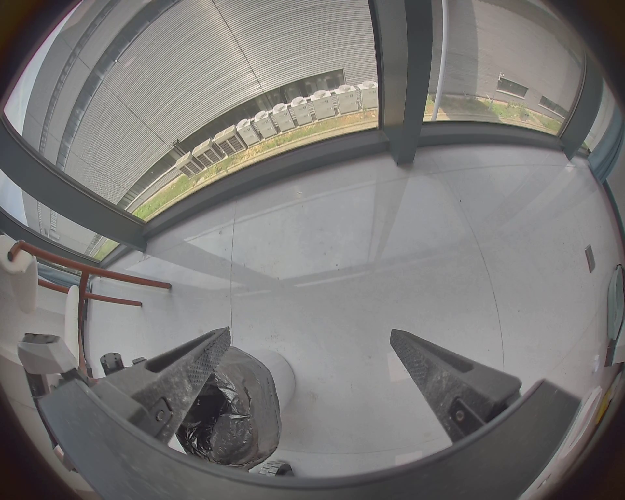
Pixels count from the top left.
The range from the camera to point (x=347, y=106) is 18.3 in.
The range from the camera to point (x=423, y=146) is 20.1 in.
The range from the camera to point (x=449, y=318) is 13.4 in.
The range from the camera to point (x=255, y=317) is 19.0 in.
The range from the camera to point (x=323, y=187) is 22.4 in.
The range from the camera to point (x=173, y=170) is 22.5 in.
Point (x=452, y=317) appears at a camera distance of 13.3 in.
